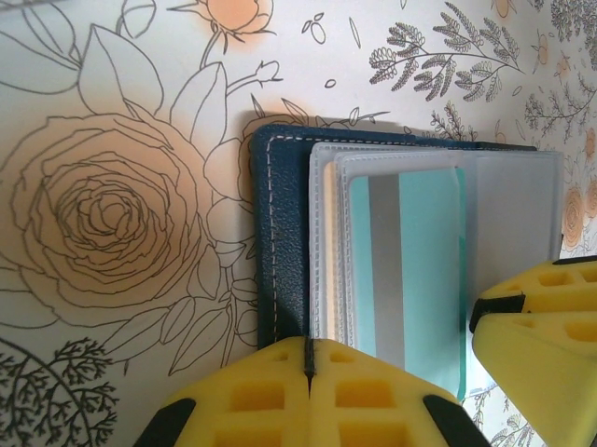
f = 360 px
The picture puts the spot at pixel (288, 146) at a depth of 88 mm.
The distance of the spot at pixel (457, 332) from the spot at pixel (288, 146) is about 92 mm.
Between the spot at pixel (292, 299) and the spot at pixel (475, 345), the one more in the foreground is the spot at pixel (292, 299).
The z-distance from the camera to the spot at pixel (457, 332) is 129 mm.
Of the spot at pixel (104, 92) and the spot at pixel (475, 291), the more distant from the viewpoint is the spot at pixel (475, 291).
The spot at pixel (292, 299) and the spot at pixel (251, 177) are 32 mm apart.
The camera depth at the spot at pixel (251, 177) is 88 mm.
